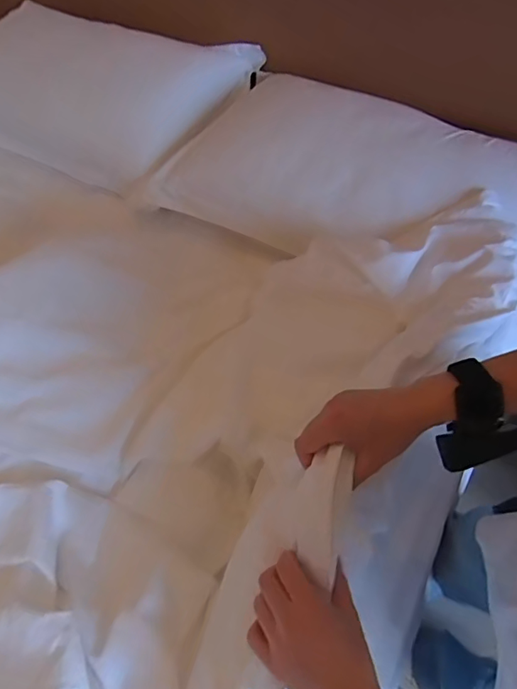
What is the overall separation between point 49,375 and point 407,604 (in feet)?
1.89

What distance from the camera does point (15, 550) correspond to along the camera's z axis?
601 mm

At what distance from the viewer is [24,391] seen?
71.0 cm

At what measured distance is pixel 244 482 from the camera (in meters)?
0.67

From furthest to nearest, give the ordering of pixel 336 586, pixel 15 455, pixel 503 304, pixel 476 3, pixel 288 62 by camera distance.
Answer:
pixel 288 62, pixel 476 3, pixel 15 455, pixel 503 304, pixel 336 586

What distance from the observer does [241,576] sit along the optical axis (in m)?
0.51

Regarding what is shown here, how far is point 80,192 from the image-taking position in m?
1.05

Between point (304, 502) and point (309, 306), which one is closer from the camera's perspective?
point (304, 502)

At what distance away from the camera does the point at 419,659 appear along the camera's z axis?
3.491ft

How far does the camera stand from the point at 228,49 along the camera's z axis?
1.13 metres

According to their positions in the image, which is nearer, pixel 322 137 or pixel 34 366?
pixel 34 366

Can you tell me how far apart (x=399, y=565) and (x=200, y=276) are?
0.54m

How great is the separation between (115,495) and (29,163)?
2.744 feet

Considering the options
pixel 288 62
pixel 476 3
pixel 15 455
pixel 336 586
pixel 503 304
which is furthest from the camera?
pixel 288 62

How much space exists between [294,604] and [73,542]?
1.205ft

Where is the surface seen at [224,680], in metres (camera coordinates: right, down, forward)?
(-0.028, 0.303, 0.459)

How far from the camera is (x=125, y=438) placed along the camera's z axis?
2.332ft

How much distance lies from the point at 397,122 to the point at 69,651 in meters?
0.88

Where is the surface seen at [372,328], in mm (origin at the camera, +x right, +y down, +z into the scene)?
(159, -23, 664)

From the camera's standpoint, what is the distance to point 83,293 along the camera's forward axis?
75.8cm

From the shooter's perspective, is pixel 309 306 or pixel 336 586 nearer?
pixel 336 586

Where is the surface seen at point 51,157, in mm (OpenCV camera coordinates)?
(-535, -492, 1317)

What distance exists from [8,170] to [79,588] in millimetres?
929
